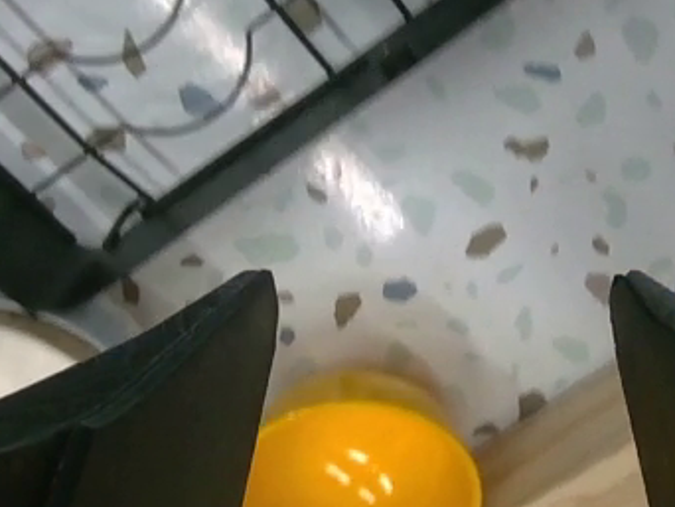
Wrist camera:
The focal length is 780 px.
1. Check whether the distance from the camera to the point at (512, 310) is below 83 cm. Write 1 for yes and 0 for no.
1
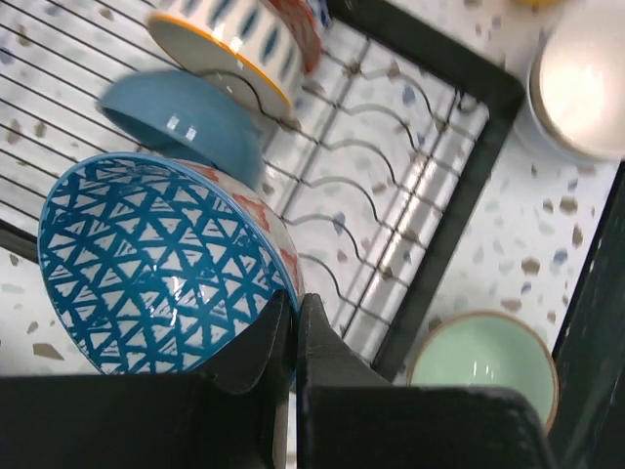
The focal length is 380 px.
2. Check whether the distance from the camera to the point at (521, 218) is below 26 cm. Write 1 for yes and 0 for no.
0
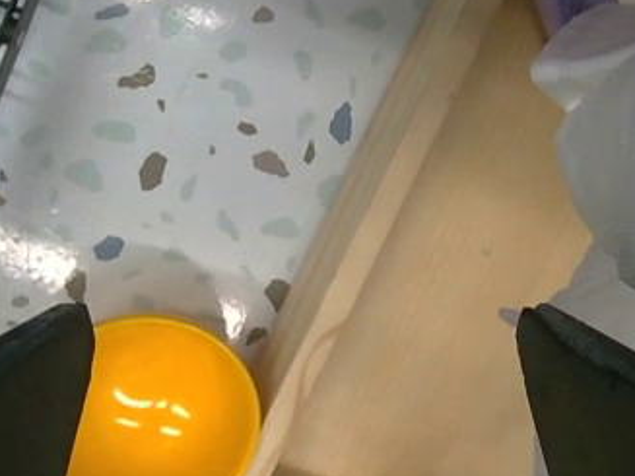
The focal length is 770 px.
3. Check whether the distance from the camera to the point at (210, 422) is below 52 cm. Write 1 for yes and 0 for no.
1
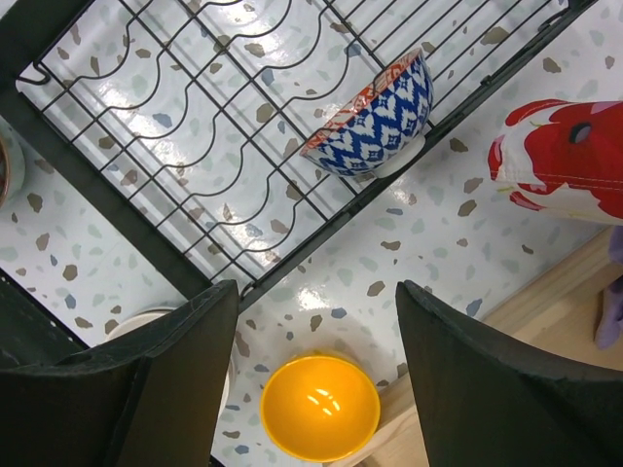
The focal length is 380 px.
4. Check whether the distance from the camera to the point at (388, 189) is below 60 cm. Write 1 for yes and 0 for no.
1
